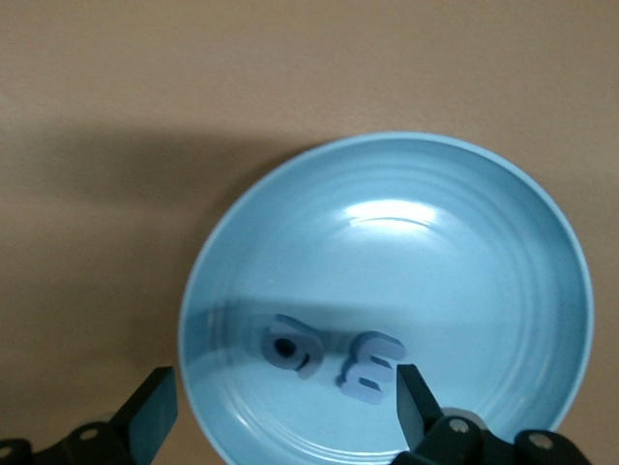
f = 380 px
### Tell me the up/down offset of the glossy round blue plate seen at [418, 239] relative to the end effector's line of sight in the wrist image.
Up 5.4 cm.

### Sideways move to line up with the glossy round blue plate seen at [418, 239], please.
Right 6.4 cm.

### If the end effector travels 1 cm straight along where it's pointed, does it stop short of the glossy round blue plate seen at [418, 239]? (Y/N)
Y.

